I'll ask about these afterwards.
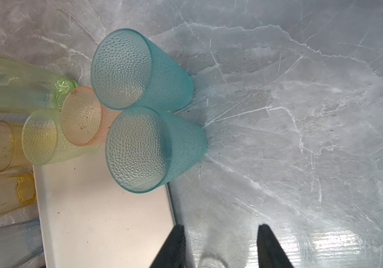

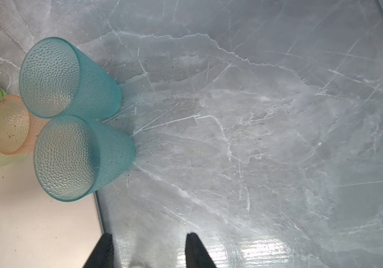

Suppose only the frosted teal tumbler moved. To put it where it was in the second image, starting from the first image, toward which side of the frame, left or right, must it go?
left
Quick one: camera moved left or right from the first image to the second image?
right
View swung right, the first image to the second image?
yes
